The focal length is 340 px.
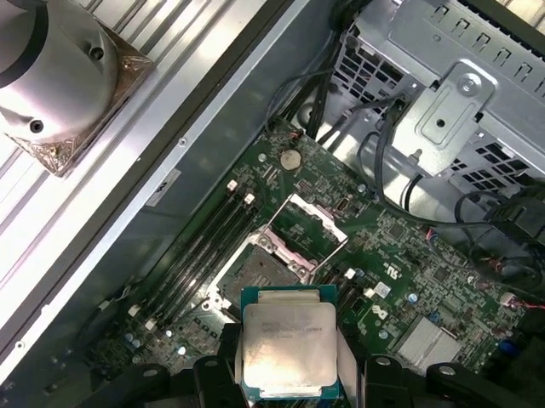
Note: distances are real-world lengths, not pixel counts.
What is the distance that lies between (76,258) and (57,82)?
196mm

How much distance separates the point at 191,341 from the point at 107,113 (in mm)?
248

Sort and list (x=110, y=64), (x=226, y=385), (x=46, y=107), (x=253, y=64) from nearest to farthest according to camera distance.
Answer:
(x=226, y=385), (x=253, y=64), (x=46, y=107), (x=110, y=64)

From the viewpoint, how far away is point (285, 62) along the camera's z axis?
259 millimetres

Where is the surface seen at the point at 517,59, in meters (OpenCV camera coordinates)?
(0.184, -0.111, 0.250)

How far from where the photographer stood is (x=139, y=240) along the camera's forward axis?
0.252 meters

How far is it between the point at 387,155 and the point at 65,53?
0.312m

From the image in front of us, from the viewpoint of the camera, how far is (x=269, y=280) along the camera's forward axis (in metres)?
0.320

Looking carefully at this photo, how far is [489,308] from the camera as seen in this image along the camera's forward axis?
12.46 inches

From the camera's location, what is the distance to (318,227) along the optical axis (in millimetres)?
325

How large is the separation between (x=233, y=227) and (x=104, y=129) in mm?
181

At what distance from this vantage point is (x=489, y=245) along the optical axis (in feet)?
1.080

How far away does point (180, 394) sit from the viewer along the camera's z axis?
101 millimetres

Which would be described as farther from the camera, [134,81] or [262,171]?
[134,81]

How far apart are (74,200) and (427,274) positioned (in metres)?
0.367

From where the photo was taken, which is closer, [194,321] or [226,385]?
[226,385]

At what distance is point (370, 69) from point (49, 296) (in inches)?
11.00

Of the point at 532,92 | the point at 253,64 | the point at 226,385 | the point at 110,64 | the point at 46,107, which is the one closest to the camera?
the point at 226,385

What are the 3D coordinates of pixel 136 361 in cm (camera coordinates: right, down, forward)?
(-12.7, 14.6, 31.7)

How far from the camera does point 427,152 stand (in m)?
0.246

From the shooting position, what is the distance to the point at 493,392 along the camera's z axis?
0.096m

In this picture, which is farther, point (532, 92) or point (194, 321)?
point (194, 321)

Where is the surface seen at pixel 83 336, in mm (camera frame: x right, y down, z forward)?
(-153, 105, 273)
